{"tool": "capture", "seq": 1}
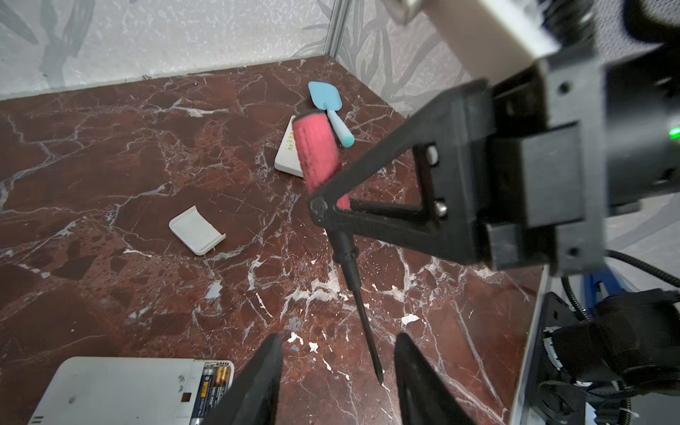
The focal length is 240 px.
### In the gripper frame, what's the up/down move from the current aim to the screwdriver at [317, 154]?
up by 5.7 cm

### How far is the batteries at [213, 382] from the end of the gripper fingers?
19.1 cm

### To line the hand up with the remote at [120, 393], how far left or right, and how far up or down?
left by 17.7 cm, down by 12.4 cm

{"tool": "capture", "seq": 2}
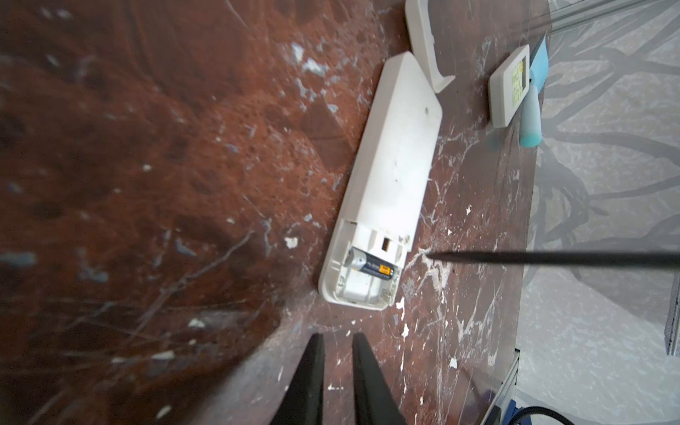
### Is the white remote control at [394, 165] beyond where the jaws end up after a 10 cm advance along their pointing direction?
no

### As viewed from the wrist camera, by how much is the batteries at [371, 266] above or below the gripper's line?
up by 1.1 cm

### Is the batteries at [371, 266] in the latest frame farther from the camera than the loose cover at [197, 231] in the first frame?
no

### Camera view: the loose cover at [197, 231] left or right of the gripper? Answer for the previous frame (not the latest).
left

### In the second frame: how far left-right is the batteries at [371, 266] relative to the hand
right by 1.8 cm

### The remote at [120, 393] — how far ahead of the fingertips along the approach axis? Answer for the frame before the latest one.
5.3 cm

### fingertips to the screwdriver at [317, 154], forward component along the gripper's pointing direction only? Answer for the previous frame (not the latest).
6.0 cm

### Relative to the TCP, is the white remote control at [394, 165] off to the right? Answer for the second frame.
yes

